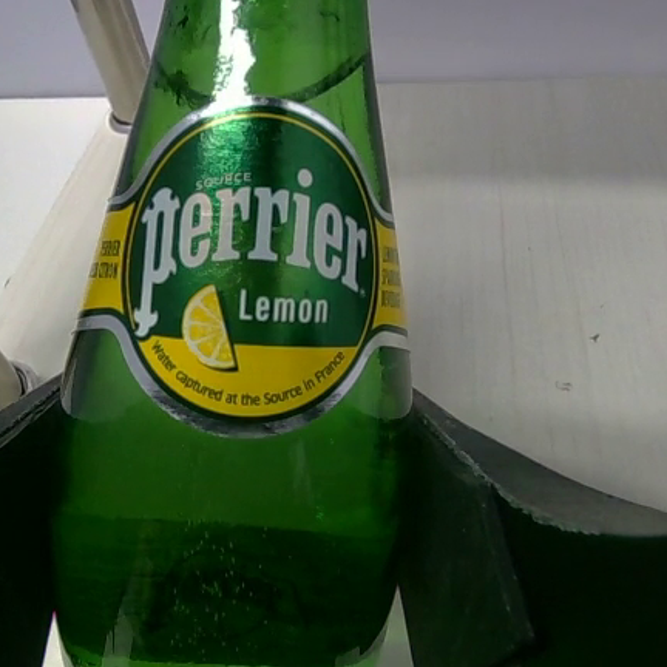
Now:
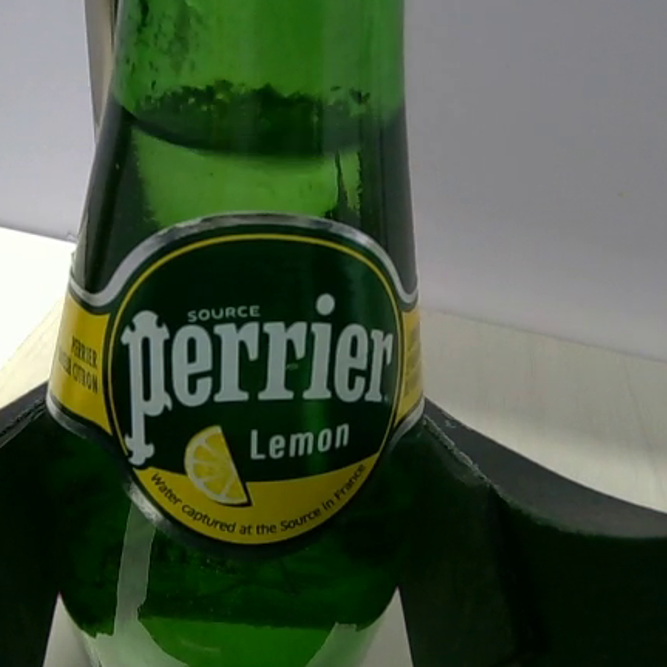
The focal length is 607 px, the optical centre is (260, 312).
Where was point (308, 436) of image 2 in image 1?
moved
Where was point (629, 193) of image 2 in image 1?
out of view
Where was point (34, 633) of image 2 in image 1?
on the gripper
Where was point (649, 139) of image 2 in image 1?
out of view
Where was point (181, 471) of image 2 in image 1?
moved
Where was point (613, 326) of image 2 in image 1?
out of view
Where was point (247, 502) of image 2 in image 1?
moved
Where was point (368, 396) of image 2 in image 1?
moved
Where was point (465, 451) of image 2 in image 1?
on the gripper
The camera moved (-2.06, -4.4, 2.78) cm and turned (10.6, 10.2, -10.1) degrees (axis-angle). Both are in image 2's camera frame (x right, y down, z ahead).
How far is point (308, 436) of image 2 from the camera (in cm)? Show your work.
Same point in image 1: it moved, so can't triangulate
Depth ~ 8.7 cm
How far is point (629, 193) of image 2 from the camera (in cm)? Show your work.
Same point in image 1: out of view, so can't triangulate
Depth ~ 30.0 cm
